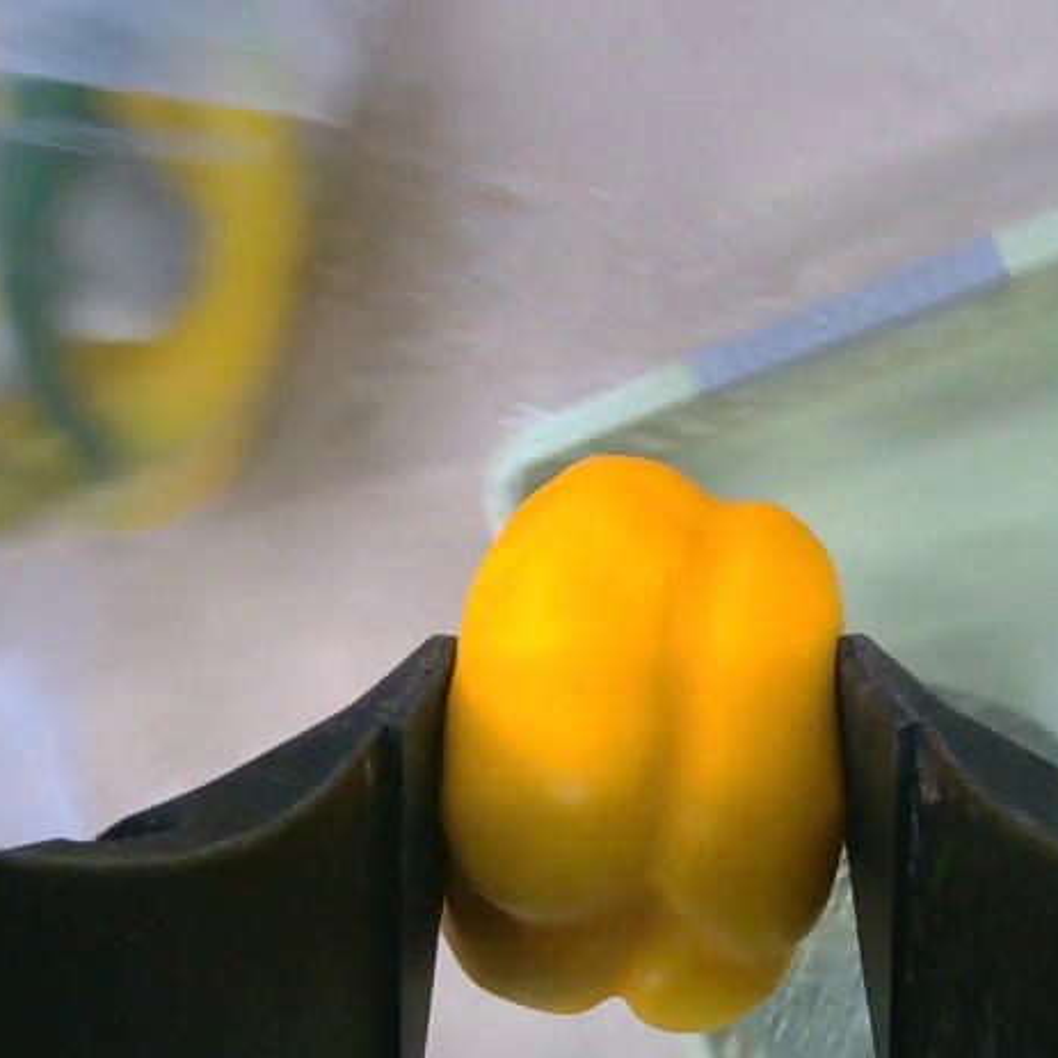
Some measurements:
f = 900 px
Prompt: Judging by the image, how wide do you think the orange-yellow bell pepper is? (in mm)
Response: 55 mm

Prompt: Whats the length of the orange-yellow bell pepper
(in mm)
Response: 83 mm

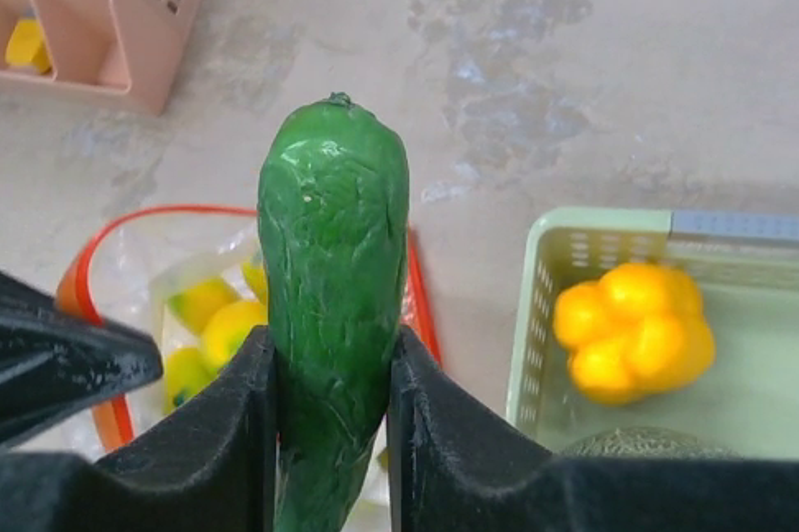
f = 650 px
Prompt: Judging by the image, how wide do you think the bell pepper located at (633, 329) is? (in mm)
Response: 70 mm

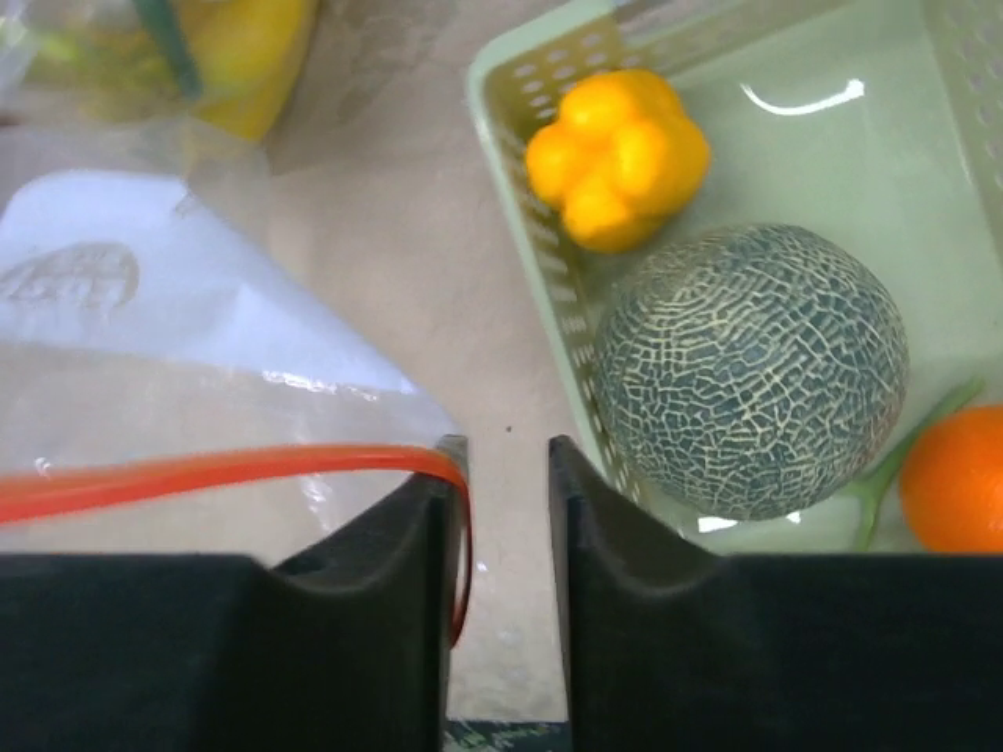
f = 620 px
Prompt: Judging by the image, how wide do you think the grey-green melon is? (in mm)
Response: 109 mm

